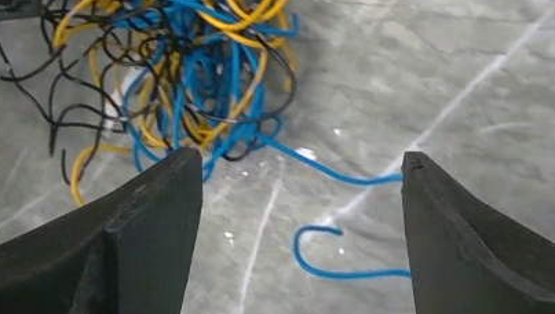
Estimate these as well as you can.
Q: the camera and point [28, 245] more than 0.21 m apart?
A: nope
Q: Please estimate how far point [102, 247] lies from point [406, 135].
A: 0.144 m
Q: Of point [102, 247] and point [406, 135], which has the smaller depth?
A: point [102, 247]
Q: I want to know how far point [288, 263] is from the camera.
A: 0.235 m
Q: Which is closer to the camera if you compare point [515, 230] and point [273, 196]?
A: point [515, 230]
Q: What distance is there between point [51, 51] and point [28, 245]?
A: 0.198 m
Q: What depth does the camera see point [51, 51] at?
A: 0.267 m
